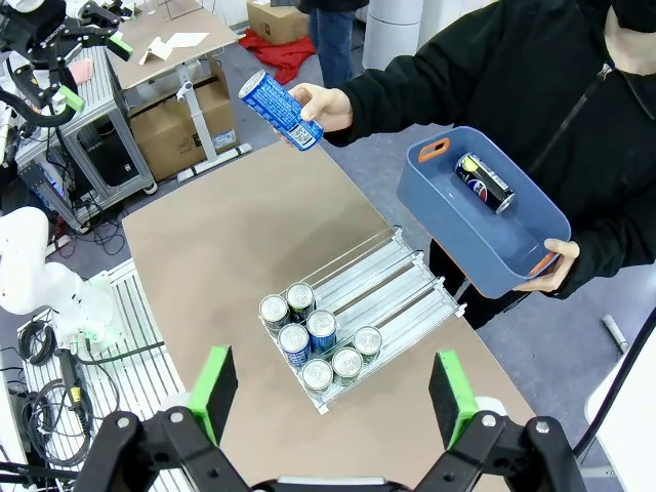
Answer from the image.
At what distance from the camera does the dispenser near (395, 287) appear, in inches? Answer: It's roughly 31.7 inches from the lens.
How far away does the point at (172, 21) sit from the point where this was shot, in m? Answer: Its depth is about 1.643 metres.
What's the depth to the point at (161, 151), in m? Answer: The point at (161, 151) sits about 1.916 metres away.
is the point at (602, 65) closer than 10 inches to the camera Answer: no
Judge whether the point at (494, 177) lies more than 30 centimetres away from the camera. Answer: yes
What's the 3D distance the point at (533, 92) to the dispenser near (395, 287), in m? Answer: roughly 0.498 metres
